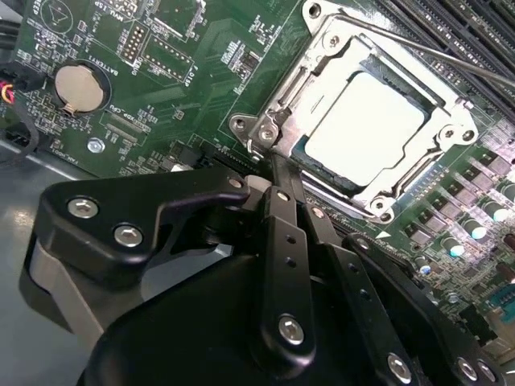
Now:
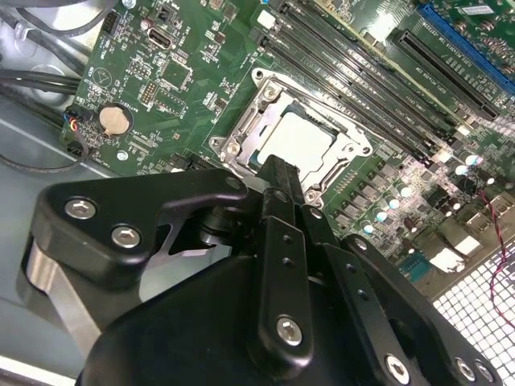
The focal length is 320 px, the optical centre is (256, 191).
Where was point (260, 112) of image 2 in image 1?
[314, 73]
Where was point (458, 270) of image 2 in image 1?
out of view
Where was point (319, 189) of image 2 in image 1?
[392, 194]
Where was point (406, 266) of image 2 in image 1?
[499, 299]
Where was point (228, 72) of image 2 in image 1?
[265, 7]
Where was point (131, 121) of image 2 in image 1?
[108, 91]
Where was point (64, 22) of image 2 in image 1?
out of view
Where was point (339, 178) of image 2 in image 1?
[421, 178]
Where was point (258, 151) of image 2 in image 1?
[307, 137]
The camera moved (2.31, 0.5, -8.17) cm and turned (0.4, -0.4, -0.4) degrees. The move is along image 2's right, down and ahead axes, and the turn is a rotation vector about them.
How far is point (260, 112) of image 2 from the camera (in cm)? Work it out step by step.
Same point in image 1: (314, 73)
Lens distortion: small
Without the rotation = (314, 73) rotated by (-0.4, 0.4, 0.4) degrees = (317, 76)
Shift in x = 317 - 260 = 57 px
Pixels from centre = 317 - 256 = 61 px
Depth = (focal length · move right - pixels from centre · move ahead) / shift = (320 · 2.31 - 61 · (-8.17)) / 57 = (739.2 - (-498.37)) / 57 = 1237.57 / 57 = 21.7 cm
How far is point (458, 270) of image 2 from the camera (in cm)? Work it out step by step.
Same point in image 1: out of view, so can't triangulate
Depth ≈ 25.1 cm
